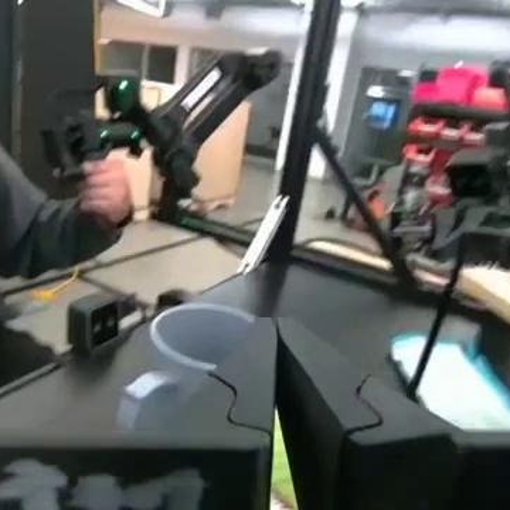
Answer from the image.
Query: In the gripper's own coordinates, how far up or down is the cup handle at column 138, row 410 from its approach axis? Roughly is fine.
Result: The gripper's vertical error to the cup handle at column 138, row 410, expressed in its own frame, is 12 centimeters down.
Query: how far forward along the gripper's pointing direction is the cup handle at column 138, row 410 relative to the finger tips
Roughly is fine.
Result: The gripper's remaining advance to be level with the cup handle at column 138, row 410 is 12 centimeters.
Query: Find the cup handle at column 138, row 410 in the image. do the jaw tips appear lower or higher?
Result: In the image, the jaw tips appear higher than the cup handle at column 138, row 410.
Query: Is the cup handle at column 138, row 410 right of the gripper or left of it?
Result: The side of the gripper that the cup handle at column 138, row 410 is on is the left.
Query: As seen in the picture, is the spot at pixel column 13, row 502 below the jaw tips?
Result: Yes.
